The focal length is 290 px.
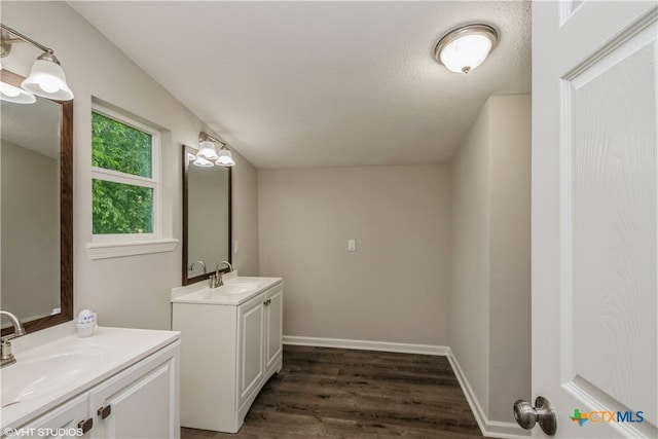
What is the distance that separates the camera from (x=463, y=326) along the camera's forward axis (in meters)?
2.49

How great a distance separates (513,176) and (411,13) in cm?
115

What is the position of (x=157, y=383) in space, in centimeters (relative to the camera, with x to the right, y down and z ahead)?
(-73, 70, 123)

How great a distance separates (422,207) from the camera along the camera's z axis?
10.3 ft

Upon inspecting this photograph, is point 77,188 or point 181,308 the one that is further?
point 181,308

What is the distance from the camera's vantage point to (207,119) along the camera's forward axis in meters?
2.32

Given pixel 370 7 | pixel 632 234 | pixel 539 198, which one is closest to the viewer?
pixel 632 234

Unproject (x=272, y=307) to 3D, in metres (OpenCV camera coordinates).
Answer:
(-0.49, 0.77, 2.52)

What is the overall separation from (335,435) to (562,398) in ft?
5.71

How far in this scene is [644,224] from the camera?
404 mm

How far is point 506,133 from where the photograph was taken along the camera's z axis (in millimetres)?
1812

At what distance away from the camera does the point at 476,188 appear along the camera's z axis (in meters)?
2.11

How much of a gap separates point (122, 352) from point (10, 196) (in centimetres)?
75

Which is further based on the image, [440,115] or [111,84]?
[440,115]

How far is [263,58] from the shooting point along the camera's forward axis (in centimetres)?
158

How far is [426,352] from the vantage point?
309cm

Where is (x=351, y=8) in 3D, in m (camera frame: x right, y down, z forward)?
(0.10, -0.92, 1.27)

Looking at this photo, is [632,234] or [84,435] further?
[84,435]

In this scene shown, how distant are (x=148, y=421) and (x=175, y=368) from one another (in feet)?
0.67

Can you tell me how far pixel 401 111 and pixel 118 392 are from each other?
7.08 ft

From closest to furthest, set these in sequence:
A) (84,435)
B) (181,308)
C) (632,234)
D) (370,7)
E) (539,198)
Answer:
(632,234) → (539,198) → (84,435) → (370,7) → (181,308)

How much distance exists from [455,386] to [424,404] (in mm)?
442

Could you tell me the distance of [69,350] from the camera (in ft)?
3.94
